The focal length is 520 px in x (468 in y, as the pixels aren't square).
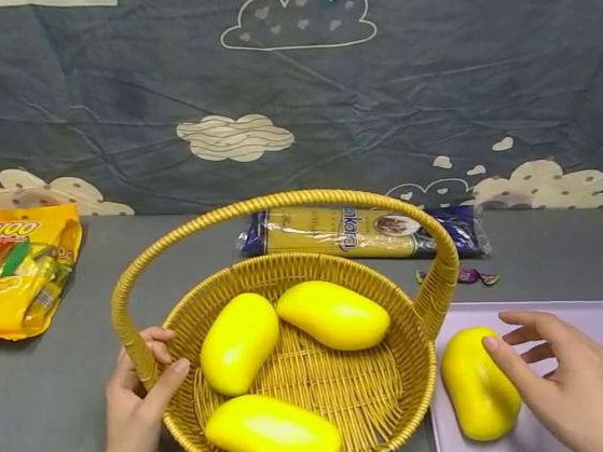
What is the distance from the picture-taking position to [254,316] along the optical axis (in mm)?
519

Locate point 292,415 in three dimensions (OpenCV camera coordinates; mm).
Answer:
(-7, 180, 431)

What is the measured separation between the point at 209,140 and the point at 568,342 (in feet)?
1.37

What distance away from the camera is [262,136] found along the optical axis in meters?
0.59

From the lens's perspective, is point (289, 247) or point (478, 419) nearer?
point (478, 419)

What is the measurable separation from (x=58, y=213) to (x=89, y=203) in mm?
43

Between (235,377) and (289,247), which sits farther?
(289,247)

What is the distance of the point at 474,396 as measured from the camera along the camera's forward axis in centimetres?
45.2

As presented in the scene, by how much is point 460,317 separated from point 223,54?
15.06 inches

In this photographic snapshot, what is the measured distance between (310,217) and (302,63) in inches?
8.18

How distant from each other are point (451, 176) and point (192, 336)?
1.199 ft

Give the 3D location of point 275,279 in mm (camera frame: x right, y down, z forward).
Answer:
(-27, 64, 550)

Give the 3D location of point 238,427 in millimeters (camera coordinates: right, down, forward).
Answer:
(-54, 190, 430)

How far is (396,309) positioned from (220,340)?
0.572ft

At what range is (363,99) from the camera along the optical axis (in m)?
0.54

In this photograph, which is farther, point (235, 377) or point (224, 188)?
point (224, 188)

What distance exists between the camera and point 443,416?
47.8 cm

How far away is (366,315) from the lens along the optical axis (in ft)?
1.67

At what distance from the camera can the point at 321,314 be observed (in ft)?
1.67

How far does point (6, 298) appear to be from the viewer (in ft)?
1.79

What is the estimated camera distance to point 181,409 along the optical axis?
0.47 metres
